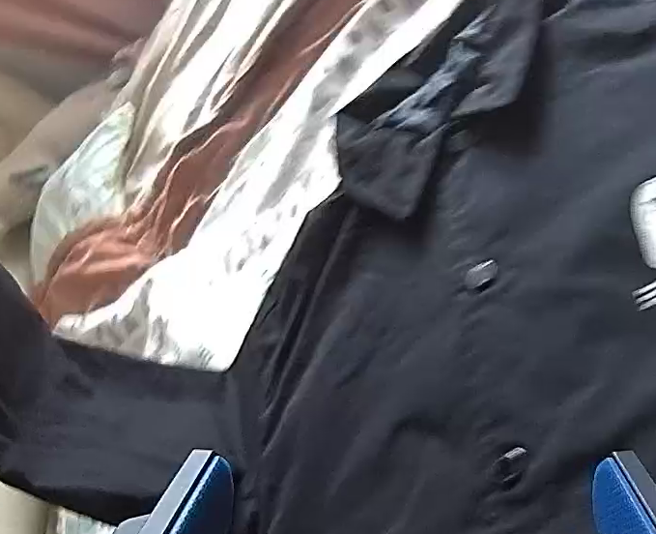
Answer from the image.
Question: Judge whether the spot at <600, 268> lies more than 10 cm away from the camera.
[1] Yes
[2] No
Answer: 1

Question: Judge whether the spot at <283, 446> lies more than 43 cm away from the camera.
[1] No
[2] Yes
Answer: 1

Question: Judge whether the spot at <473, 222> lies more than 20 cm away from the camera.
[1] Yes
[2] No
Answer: 1

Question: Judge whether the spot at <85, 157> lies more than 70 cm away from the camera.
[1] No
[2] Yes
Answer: 2

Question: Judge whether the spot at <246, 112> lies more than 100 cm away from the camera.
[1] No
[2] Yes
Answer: 1

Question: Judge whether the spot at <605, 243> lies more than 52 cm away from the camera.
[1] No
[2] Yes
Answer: 1

